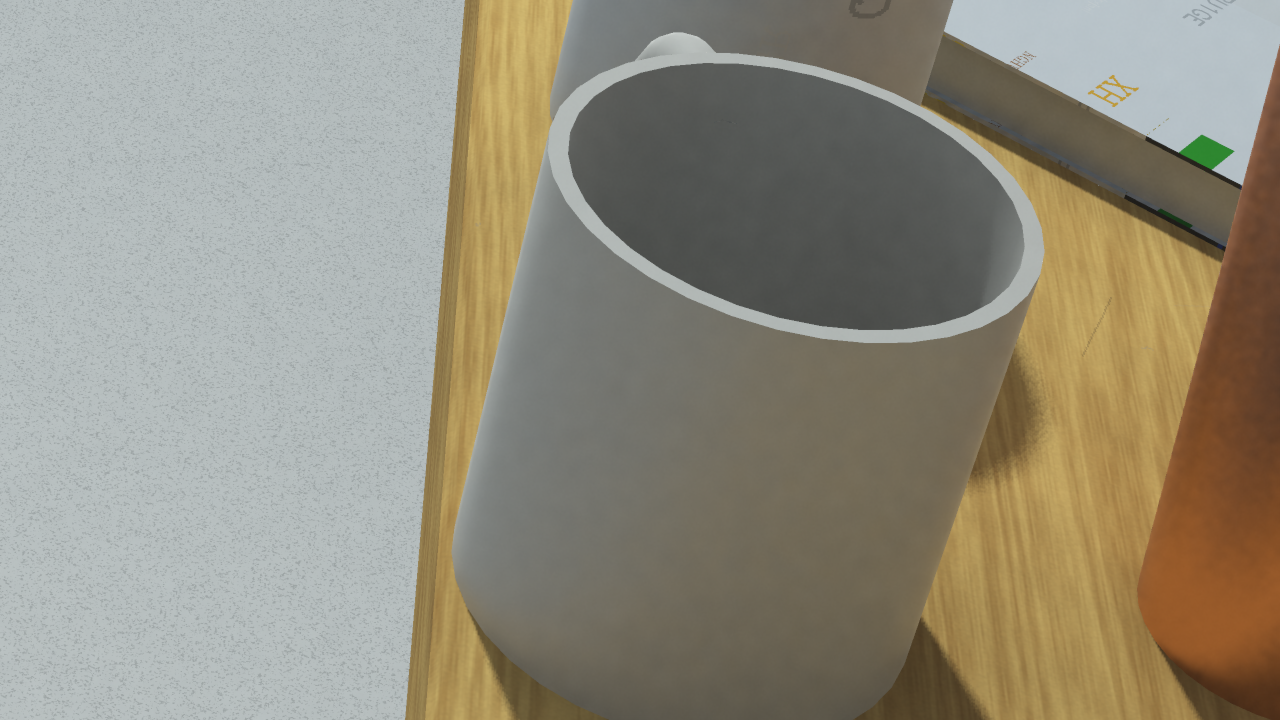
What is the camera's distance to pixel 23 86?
7.198ft

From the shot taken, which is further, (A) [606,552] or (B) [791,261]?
(B) [791,261]

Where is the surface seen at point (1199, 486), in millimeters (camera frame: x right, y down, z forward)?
(88, 20, 529)

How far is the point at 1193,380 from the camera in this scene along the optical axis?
53.4 centimetres

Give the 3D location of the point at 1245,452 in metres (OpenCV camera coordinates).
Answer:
(0.093, 0.014, 0.517)

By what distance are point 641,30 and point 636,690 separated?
144 millimetres

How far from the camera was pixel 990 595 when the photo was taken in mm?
549

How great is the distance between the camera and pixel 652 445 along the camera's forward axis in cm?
47.6

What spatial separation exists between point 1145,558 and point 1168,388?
0.207 ft

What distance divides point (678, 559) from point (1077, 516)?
4.38 inches

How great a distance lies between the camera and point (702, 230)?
21.06 inches

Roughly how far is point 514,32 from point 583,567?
0.641 ft

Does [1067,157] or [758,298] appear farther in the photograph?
[1067,157]

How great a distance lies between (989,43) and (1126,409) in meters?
0.101

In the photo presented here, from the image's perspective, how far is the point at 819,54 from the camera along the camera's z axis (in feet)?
1.928

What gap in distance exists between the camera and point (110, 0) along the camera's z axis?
2.304 metres

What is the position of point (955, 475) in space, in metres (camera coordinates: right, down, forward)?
(0.046, 0.017, 0.495)

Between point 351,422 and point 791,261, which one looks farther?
point 351,422

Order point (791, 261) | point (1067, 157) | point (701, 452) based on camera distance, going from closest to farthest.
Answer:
1. point (701, 452)
2. point (791, 261)
3. point (1067, 157)

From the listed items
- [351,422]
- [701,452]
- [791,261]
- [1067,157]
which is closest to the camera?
[701,452]

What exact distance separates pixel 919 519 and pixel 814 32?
0.402ft

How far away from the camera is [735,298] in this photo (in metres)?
0.543

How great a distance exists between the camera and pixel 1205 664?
539mm
